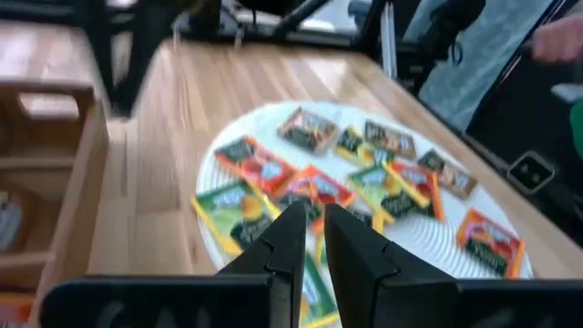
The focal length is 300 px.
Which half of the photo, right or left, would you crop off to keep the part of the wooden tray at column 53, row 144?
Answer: Right.
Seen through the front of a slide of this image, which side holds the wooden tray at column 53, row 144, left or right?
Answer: Left.
